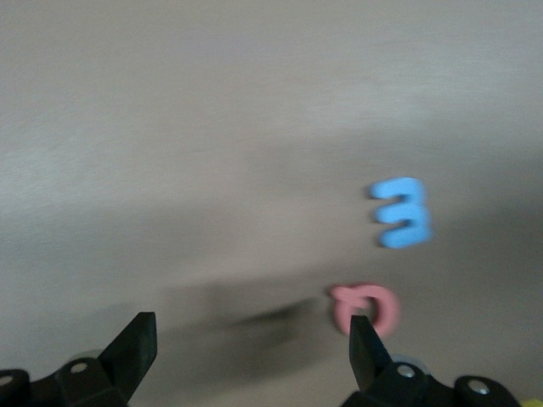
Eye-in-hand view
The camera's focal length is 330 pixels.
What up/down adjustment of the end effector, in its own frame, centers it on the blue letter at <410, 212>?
5.8cm up
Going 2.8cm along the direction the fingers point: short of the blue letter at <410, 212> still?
no
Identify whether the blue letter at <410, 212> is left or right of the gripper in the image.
right
